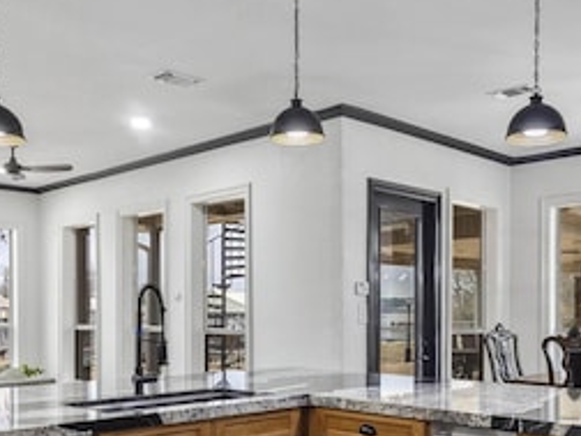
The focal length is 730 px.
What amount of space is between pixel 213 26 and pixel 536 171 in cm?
401

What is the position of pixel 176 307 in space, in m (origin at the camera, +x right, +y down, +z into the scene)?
(-1.07, 0.87, 6.96)

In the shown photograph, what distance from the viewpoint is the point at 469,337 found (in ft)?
21.8

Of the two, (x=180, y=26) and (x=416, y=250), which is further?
(x=416, y=250)

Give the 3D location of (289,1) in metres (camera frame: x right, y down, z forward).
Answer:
(0.01, -1.06, 3.82)

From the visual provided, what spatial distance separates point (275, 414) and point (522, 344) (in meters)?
4.32

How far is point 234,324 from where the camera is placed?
663cm

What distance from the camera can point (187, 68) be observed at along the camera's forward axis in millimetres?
4829

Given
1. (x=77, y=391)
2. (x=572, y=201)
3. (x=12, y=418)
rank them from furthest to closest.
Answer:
(x=572, y=201)
(x=77, y=391)
(x=12, y=418)

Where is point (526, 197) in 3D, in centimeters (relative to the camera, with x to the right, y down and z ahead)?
(231, -19, 702)

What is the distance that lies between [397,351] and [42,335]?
16.3 feet

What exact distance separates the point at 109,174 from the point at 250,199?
2.46 metres

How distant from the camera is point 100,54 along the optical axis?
4644mm

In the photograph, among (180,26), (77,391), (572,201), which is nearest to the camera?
(77,391)

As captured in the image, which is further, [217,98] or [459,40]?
[217,98]

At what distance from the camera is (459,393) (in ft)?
10.3

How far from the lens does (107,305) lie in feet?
26.0

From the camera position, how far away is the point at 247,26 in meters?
4.16

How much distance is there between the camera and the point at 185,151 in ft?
22.9

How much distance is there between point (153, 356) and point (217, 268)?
8.17ft

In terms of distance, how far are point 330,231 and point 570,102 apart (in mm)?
1983

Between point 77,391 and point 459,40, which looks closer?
point 77,391

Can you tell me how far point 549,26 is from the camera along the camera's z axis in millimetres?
4029
